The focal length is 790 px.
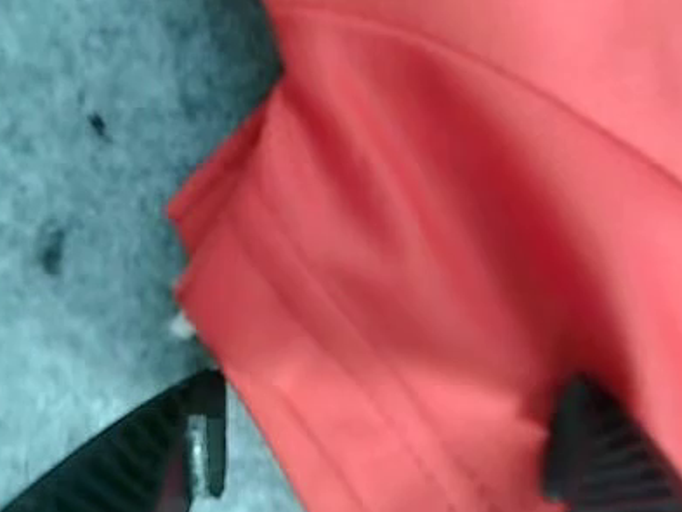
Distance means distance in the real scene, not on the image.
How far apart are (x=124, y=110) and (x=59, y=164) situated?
12mm

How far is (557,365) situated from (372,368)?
27 millimetres

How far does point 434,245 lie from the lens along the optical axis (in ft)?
0.364

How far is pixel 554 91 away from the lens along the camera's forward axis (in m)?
0.102

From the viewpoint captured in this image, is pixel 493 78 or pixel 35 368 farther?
pixel 35 368

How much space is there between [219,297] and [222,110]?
0.089 feet

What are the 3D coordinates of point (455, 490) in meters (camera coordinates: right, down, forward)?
(0.017, 0.036, 0.123)

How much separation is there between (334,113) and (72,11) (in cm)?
3.9

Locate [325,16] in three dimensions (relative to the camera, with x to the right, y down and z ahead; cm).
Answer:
(-0.2, -3.0, 10.0)

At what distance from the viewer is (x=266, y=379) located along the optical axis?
0.382ft

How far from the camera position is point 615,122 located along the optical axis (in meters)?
0.105

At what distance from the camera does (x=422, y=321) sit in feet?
0.378

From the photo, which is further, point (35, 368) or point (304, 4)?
point (35, 368)

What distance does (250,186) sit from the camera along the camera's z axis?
109 mm

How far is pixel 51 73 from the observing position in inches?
4.26

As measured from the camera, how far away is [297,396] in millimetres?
118

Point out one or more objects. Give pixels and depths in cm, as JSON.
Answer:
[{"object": "red shirt", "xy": [533, 91], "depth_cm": 10.2}]
